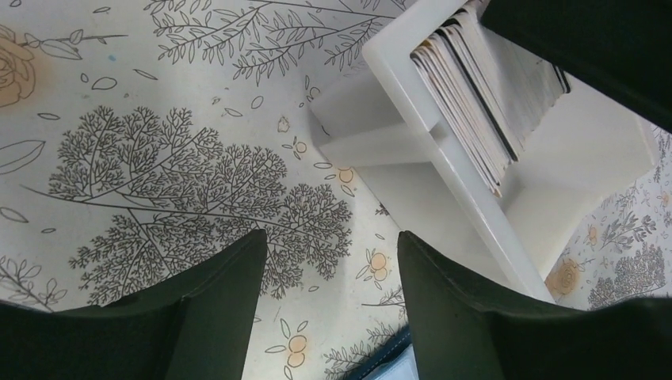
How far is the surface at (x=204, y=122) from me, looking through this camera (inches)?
Approx. 5.8in.
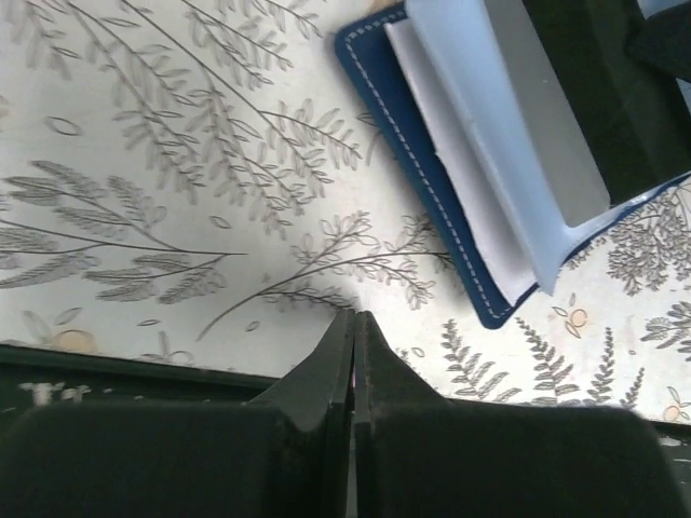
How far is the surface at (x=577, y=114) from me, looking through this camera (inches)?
Approx. 6.0in.
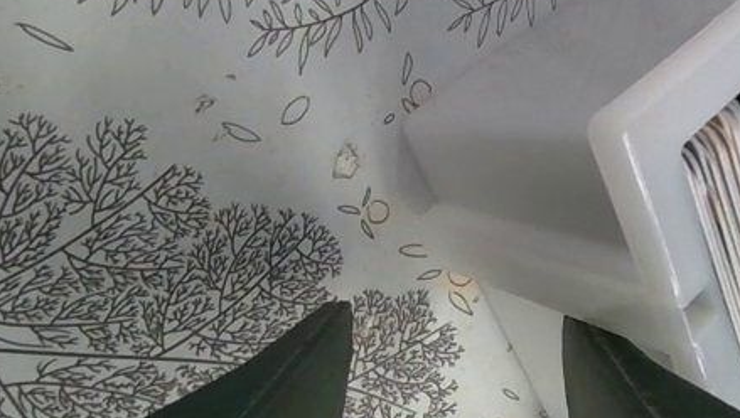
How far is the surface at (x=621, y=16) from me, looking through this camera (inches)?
Approx. 5.9in.
